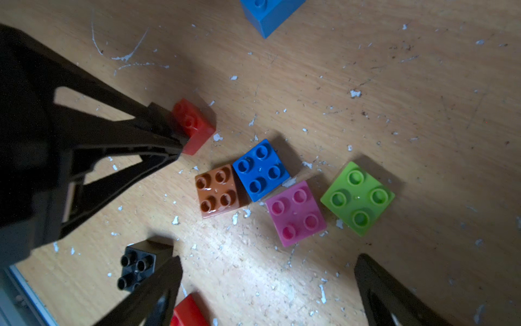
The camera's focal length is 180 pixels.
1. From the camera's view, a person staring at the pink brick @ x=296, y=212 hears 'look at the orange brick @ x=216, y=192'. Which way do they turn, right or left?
left
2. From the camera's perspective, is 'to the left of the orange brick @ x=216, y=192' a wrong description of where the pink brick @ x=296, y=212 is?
yes
